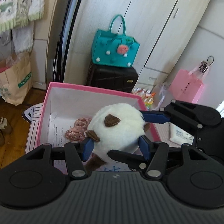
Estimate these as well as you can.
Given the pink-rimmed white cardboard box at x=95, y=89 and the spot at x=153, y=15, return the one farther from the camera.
the spot at x=153, y=15

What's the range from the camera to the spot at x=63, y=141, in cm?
26.7 cm

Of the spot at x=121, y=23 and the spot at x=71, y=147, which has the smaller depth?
the spot at x=71, y=147

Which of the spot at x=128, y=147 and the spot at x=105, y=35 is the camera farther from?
the spot at x=105, y=35

